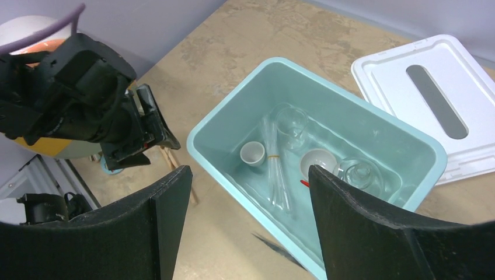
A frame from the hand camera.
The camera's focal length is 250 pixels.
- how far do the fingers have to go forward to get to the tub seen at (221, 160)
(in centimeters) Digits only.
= 18.0
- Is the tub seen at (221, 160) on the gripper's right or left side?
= left
